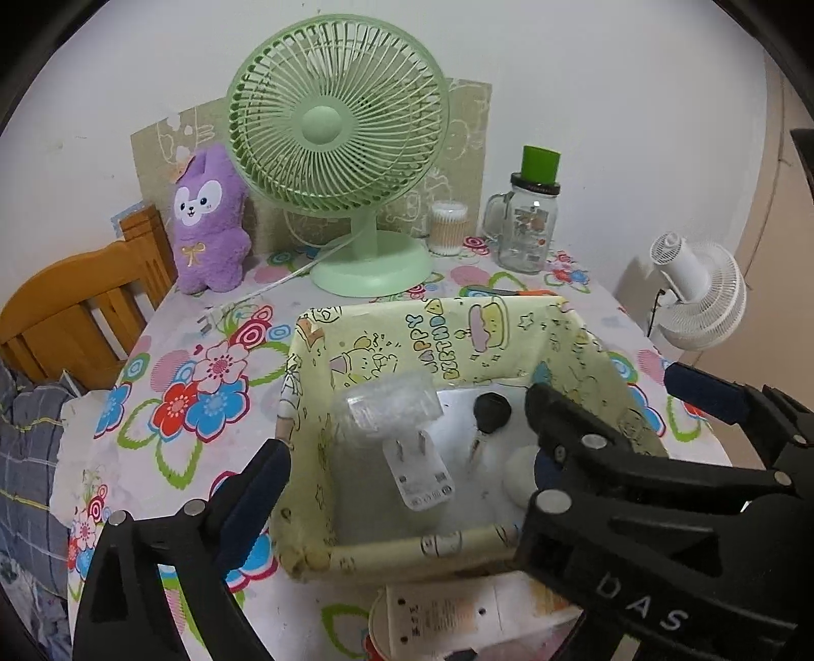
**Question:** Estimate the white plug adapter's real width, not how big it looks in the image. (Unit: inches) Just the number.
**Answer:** 1.1

